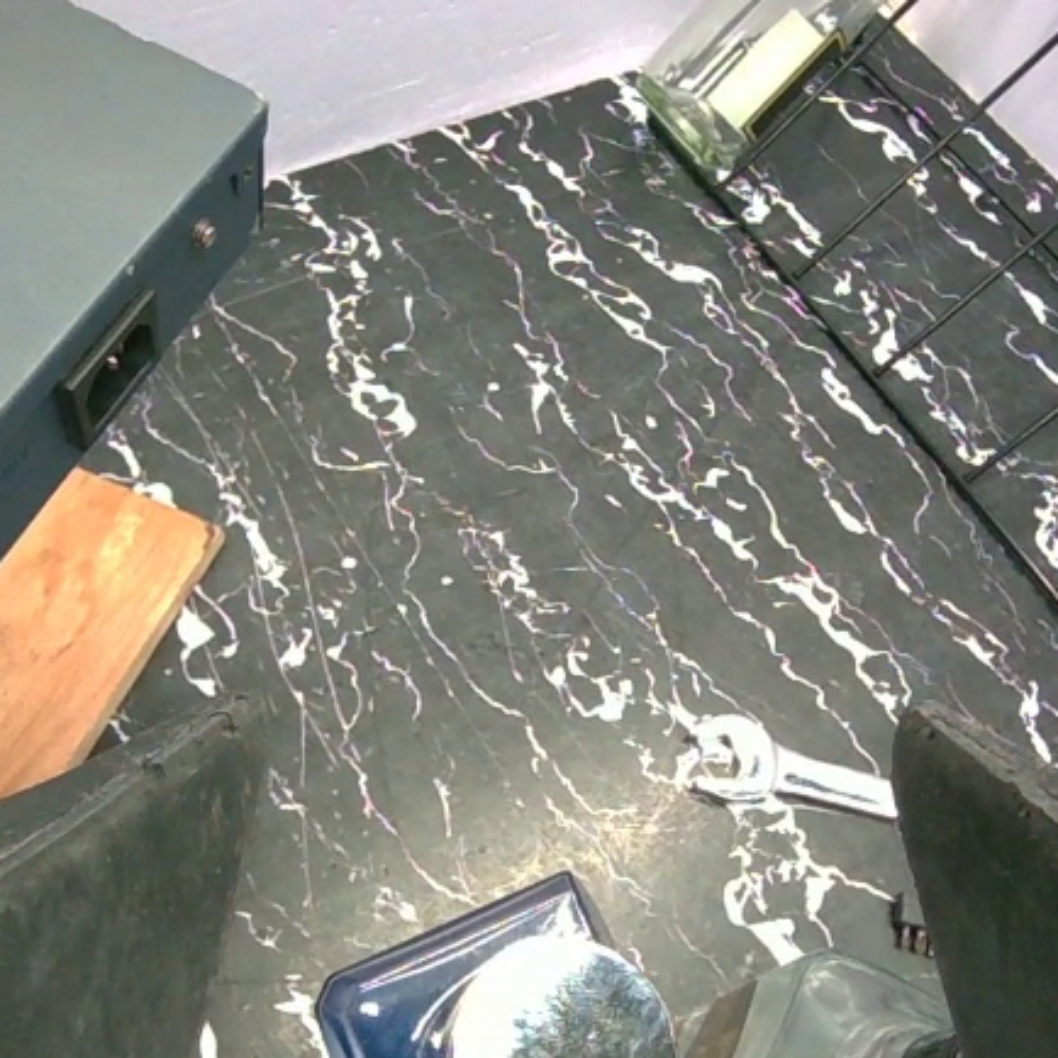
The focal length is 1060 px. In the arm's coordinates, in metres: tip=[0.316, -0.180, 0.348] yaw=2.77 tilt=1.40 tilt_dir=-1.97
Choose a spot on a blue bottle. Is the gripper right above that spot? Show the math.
Blue bottle: at (500, 1049)
Where the gripper would land: (433, 1032)
Gap right in the image: about -0.006 m (measured parallel to the ground, though from here the point appears right of the landing spot)
Gap up in the image: about -0.041 m
Image right, in the arm's axes = (cos(yaw), sin(yaw)) = (cos(2.77), sin(2.77)) = (-0.932, 0.363)
Image up, in the arm's axes = (-sin(yaw), cos(yaw)) = (-0.363, -0.932)
Move = gap right * image right + gap up * image up = -0.006 * (-0.932, 0.363) + (-0.041) * (-0.363, -0.932) = (0.020, 0.036) m
Target = tip + move = (0.316, -0.180) + (0.020, 0.036) = (0.336, -0.144) m
Distance to move = sqrt(0.020^2 + 0.036^2) = 0.041 m
Lined up (within 0.02 m)? 0.041 >= 0.02, so no
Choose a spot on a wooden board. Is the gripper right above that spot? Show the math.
Wooden board: at (6, 705)
Where the gripper would land: (433, 1032)
Gap right in the image: about -0.194 m
Gap up in the image: about 0.123 m
Image right, in the arm's axes = (cos(yaw), sin(yaw)) = (cos(2.77), sin(2.77)) = (-0.932, 0.363)
Image up, in the arm's axes = (-sin(yaw), cos(yaw)) = (-0.363, -0.932)
Move = gap right * image right + gap up * image up = -0.194 * (-0.932, 0.363) + 0.123 * (-0.363, -0.932) = (0.136, -0.185) m
Target = tip + move = (0.316, -0.180) + (0.136, -0.185) = (0.452, -0.365) m
Distance to move = sqrt(0.136^2 + (-0.185)^2) = 0.230 m
Lined up (within 0.02 m)? 0.230 >= 0.02, so no
